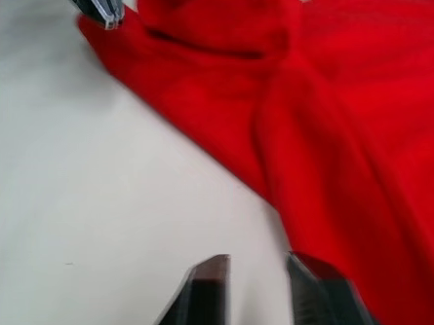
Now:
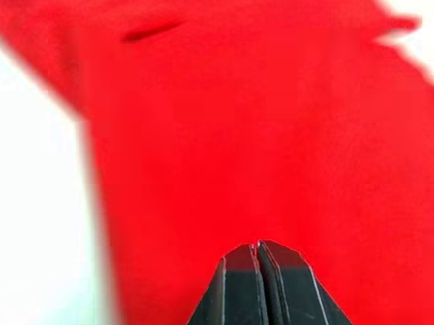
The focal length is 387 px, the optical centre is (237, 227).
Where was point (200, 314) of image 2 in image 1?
on the gripper
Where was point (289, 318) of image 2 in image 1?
on the gripper
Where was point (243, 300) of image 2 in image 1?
on the gripper
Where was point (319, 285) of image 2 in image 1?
on the gripper
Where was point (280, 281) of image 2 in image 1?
on the gripper
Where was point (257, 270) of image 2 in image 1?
on the gripper
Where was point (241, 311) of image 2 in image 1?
on the gripper
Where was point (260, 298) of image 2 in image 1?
on the gripper
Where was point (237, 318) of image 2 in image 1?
on the gripper
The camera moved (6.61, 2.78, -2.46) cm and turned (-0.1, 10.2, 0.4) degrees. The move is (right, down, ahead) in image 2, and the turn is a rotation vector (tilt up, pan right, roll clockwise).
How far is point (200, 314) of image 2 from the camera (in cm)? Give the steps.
Same point in image 1: it moves with the camera, so can't triangulate
Depth by eye: about 6.7 cm
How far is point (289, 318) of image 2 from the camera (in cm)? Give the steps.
Same point in image 1: it moves with the camera, so can't triangulate
Depth by eye: about 6.4 cm
